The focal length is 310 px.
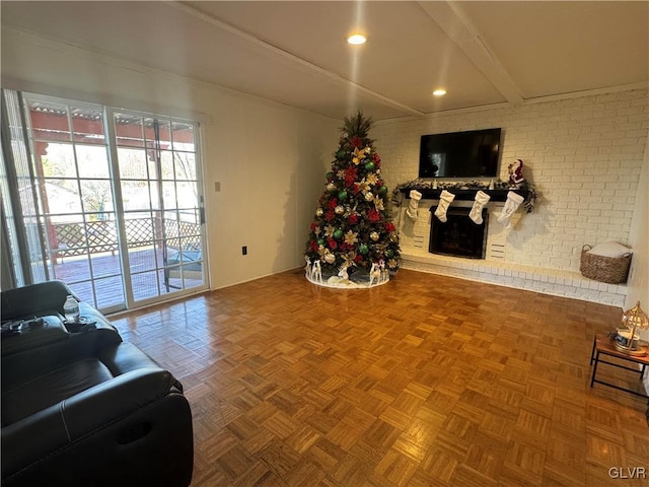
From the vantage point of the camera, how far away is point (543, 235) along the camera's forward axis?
4.06 m

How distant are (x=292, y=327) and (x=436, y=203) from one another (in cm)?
318

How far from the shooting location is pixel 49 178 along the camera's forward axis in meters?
2.54

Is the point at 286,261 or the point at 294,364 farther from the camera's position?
the point at 286,261

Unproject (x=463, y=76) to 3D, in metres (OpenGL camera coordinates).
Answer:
(1.40, 1.68, -3.14)

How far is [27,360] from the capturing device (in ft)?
4.41

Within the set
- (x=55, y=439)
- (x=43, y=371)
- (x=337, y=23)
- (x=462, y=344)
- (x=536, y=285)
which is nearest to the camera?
(x=55, y=439)

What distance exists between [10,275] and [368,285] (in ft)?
11.0

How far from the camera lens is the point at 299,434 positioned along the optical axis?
161 cm

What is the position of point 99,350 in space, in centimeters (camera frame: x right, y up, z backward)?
(-113, -54, -157)

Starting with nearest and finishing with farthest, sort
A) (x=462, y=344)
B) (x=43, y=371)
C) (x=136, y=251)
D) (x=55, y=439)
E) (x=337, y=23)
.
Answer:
(x=55, y=439)
(x=43, y=371)
(x=337, y=23)
(x=462, y=344)
(x=136, y=251)

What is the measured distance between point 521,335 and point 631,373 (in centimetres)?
69

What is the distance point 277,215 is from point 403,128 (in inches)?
98.9

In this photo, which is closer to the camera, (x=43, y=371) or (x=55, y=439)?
(x=55, y=439)

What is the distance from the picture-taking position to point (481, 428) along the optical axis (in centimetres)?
166

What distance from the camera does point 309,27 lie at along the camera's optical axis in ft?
7.13

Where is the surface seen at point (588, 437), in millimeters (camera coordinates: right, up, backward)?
(1349, -992, -1595)

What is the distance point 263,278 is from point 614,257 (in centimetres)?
412

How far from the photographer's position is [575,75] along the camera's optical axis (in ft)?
10.1

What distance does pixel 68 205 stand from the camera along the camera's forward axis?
8.72 ft

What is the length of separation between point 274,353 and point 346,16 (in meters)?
2.39

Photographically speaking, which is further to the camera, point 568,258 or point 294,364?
point 568,258

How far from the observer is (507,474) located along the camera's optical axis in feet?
4.57
